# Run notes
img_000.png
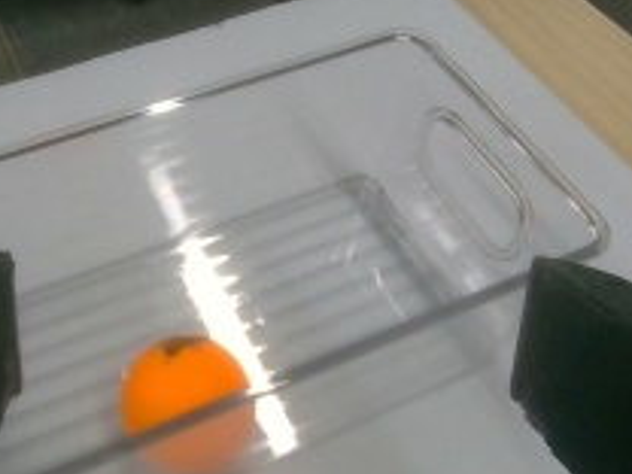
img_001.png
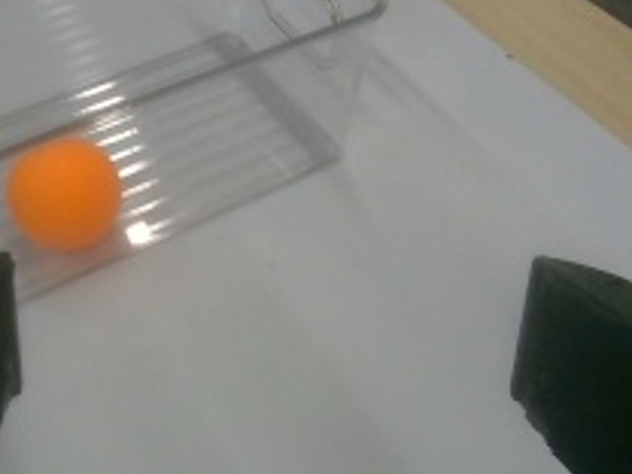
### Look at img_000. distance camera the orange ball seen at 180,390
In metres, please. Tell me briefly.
0.185 metres from the camera.

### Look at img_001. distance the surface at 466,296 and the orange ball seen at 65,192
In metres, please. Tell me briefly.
Around 0.146 metres, point to point.

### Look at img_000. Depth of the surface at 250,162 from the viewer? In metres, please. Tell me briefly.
Depth: 0.251 metres.

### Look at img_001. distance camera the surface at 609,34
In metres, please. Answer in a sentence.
It's 0.387 metres away.

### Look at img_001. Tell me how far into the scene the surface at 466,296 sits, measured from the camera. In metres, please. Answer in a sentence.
Its depth is about 0.251 metres.

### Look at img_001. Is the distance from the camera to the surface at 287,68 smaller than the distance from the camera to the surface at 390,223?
Yes

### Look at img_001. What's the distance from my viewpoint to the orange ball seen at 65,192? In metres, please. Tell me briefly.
Around 0.202 metres.

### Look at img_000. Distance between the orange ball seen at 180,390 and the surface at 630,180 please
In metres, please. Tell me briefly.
Looks like 0.222 metres.

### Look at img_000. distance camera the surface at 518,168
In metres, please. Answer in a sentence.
The depth is 0.215 metres.

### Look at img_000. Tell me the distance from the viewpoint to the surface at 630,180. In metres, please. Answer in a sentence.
That's 0.308 metres.

